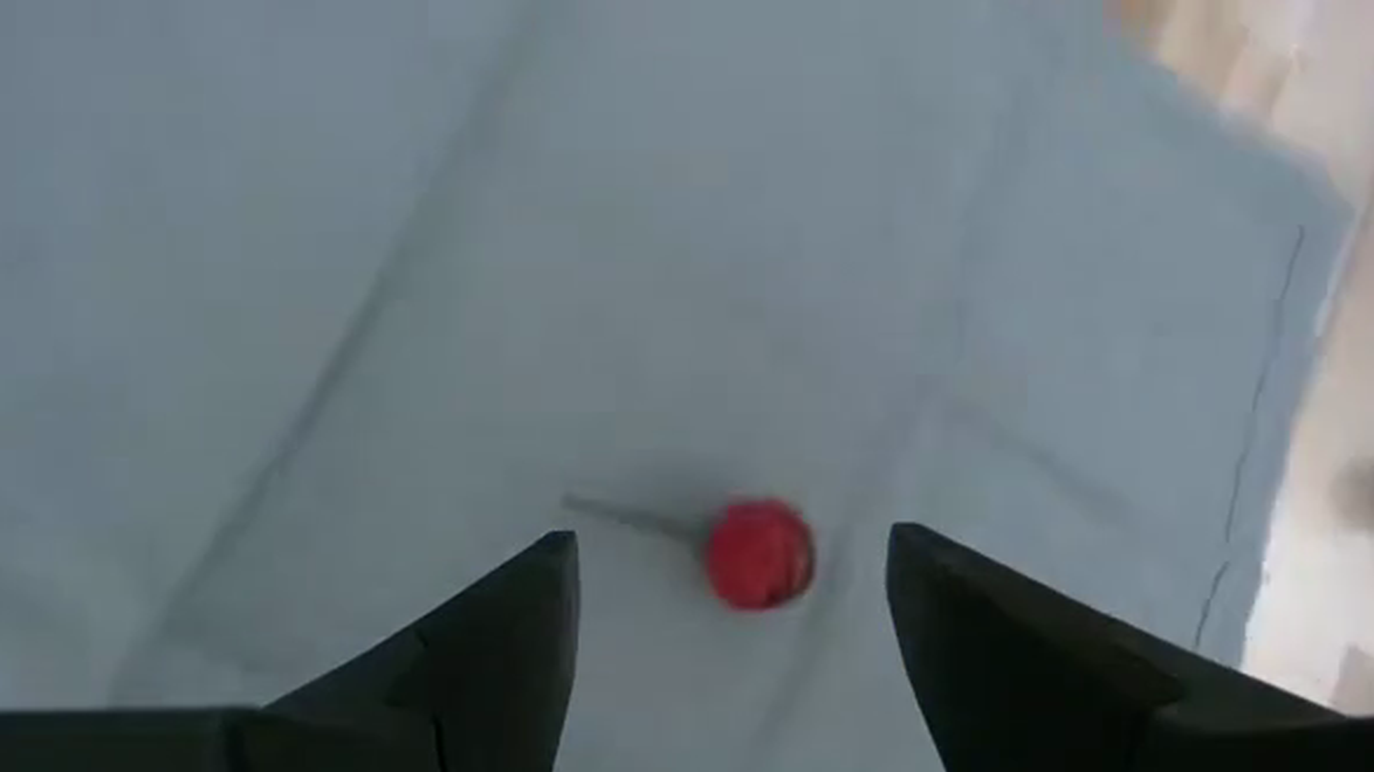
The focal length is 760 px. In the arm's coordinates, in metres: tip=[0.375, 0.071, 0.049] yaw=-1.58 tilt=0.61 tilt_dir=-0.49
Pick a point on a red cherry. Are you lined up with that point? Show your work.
Red cherry: at (757, 555)
Spot straight below the gripper: (636, 564)
Gap right in the image ≈ 0.024 m
Gap up in the image ≈ 0.002 m
Image right, in the arm's axes = (cos(yaw), sin(yaw)) = (cos(-1.58), sin(-1.58)) = (-0.009, -1.000)
Image up, in the arm's axes = (-sin(yaw), cos(yaw)) = (1.000, -0.009)
Move = gap right × image right + gap up × image up = 0.024 × (-0.009, -1.000) + 0.002 × (1.000, -0.009) = (0.002, -0.024) m
New position = tip + move = (0.375, 0.071) + (0.002, -0.024) = (0.377, 0.047) m
Length of the move = √(0.002² + (-0.024)²) = 0.024 m
Lined up (within 0.02 m)? 0.024 ≥ 0.02, so no
